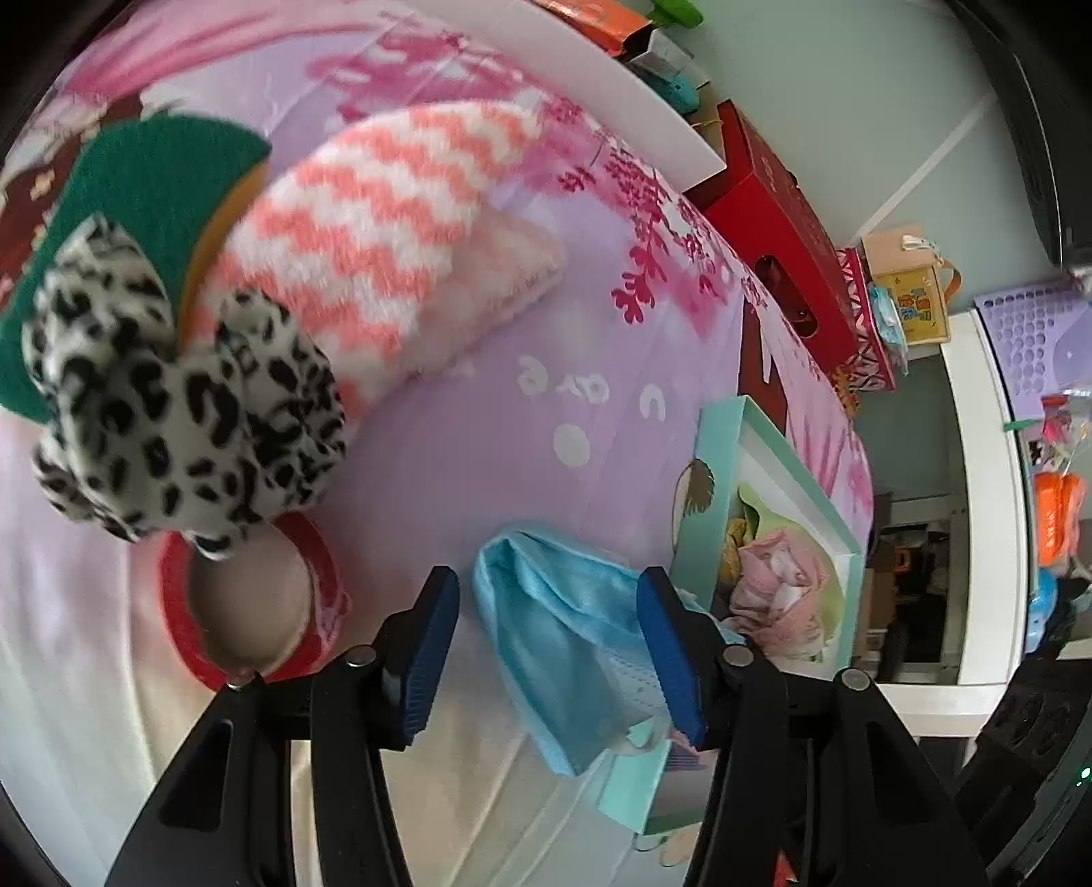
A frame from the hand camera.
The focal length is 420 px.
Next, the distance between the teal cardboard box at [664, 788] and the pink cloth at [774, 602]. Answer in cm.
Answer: 14.3cm
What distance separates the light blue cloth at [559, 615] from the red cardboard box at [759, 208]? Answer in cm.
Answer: 43.2cm
